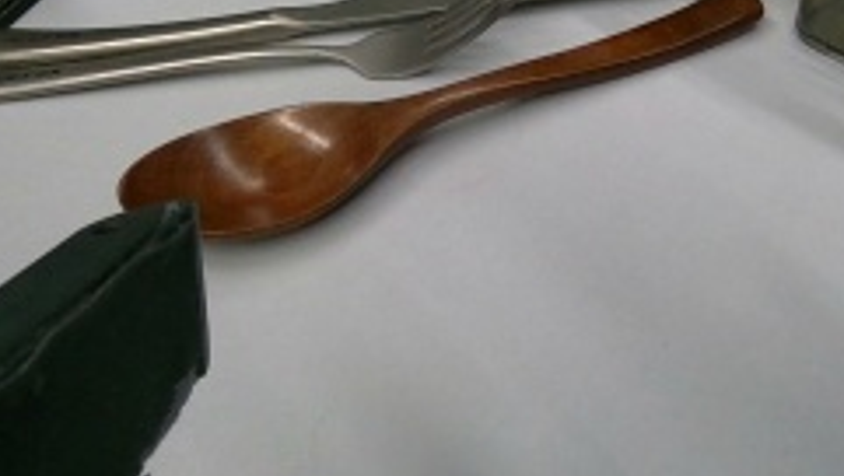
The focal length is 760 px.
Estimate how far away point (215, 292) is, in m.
0.184
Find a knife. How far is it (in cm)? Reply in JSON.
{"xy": [404, 1], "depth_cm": 24.6}
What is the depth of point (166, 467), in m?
0.155
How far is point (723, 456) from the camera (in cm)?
14.4
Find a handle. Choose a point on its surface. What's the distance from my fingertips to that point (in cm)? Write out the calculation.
Where the fingertips would meet: at (549, 212), depth ≈ 11.2 cm
Handle: at (719, 15), depth ≈ 22.2 cm
Forward = object depth - fingertip depth = 22.2 - 11.2 = 11.0 cm
Right of the fingertips ≈ 5.8 cm
Down from the fingertips ≈ -5.1 cm
Total distance = √(forward² + right² + down²) = √(11.0² + 5.8² + (-5.1)²) = 13.4 cm
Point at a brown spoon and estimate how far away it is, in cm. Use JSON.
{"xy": [264, 169], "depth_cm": 19.5}
